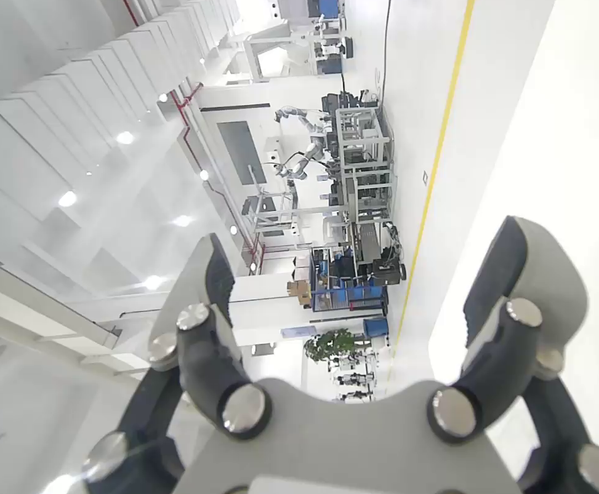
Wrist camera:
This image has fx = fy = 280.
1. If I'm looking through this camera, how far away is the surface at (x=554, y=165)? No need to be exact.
23 centimetres
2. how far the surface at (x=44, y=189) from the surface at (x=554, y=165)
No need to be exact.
447 centimetres
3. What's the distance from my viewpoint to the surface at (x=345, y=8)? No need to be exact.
526 centimetres
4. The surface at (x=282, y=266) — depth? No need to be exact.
746 centimetres
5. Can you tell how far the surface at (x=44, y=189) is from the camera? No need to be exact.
353 centimetres
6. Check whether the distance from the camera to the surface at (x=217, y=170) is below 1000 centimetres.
yep
